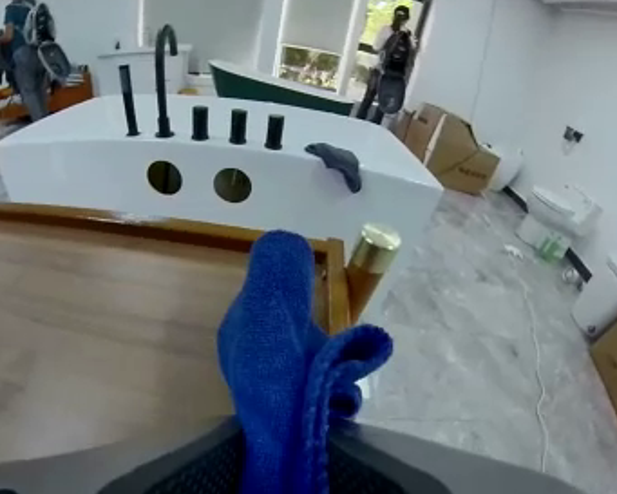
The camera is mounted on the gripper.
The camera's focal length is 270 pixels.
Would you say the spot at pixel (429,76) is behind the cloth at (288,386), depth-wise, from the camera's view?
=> Yep
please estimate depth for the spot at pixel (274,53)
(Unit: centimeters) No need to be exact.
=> 313 cm
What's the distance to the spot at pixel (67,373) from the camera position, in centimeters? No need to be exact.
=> 10 cm
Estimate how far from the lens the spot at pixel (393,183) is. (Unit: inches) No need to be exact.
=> 30 in
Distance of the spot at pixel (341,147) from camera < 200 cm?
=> Yep
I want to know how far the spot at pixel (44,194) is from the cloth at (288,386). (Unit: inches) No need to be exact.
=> 44 in
